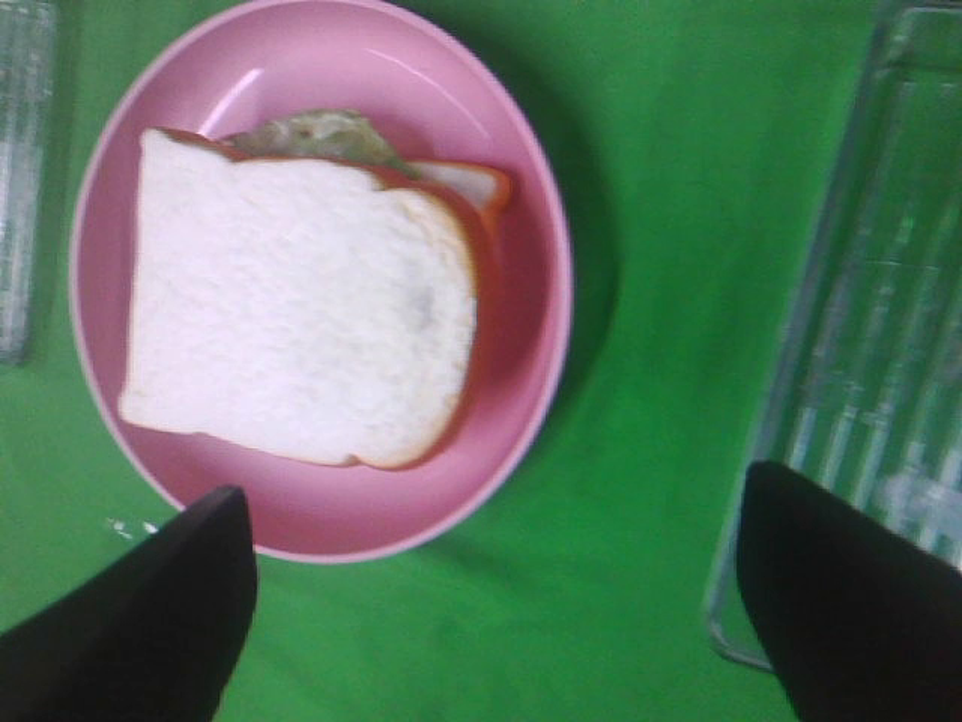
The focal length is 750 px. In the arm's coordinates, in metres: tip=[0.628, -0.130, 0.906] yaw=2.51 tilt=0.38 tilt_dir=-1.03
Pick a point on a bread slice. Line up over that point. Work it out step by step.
Bread slice: pixel (305, 297)
Spot straight below the gripper: (626, 329)
Gap right in the picture ≈ -0.096 m
Gap up in the picture ≈ 0.015 m
Picture right, in the arm's axes = (cos(yaw), sin(yaw)) = (cos(2.51), sin(2.51)) = (-0.807, 0.590)
Picture up, in the arm's axes = (-sin(yaw), cos(yaw)) = (-0.590, -0.807)
Move = gap right × picture right + gap up × picture up = -0.096 × (-0.807, 0.590) + 0.015 × (-0.590, -0.807) = (0.069, -0.069) m
Target = tip + move = (0.628, -0.130) + (0.069, -0.069) = (0.697, -0.199) m
Distance to move = √(0.069² + (-0.069)²) = 0.098 m
Lined up before the move (within 0.02 m)? 0.098 ≥ 0.02, so no
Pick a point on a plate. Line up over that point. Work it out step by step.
Plate: pixel (268, 59)
Spot straight below the gripper: (626, 329)
Gap right in the picture ≈ -0.142 m
Gap up in the picture ≈ 0.096 m
Picture right, in the arm's axes = (cos(yaw), sin(yaw)) = (cos(2.51), sin(2.51)) = (-0.807, 0.590)
Picture up, in the arm's axes = (-sin(yaw), cos(yaw)) = (-0.590, -0.807)
Move = gap right × picture right + gap up × picture up = -0.142 × (-0.807, 0.590) + 0.096 × (-0.590, -0.807) = (0.058, -0.161) m
Target = tip + move = (0.628, -0.130) + (0.058, -0.161) = (0.686, -0.291) m
Distance to move = √(0.058² + (-0.161)²) = 0.171 m
Lined up before the move (within 0.02 m)? 0.171 ≥ 0.02, so no
